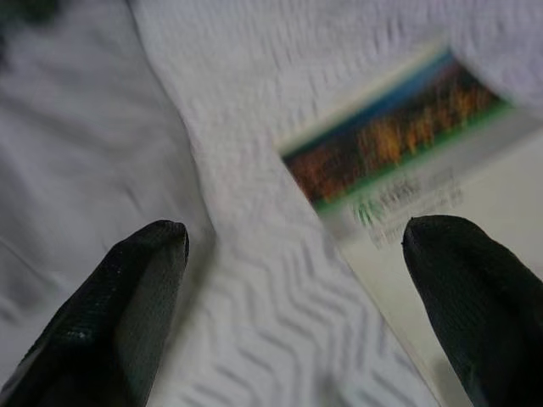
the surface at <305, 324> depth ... 242 millimetres
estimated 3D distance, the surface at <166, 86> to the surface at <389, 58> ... 279 millimetres
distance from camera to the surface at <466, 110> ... 287 millimetres
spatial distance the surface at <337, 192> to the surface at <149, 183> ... 181 millimetres
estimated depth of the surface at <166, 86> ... 448 millimetres
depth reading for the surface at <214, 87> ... 437 millimetres
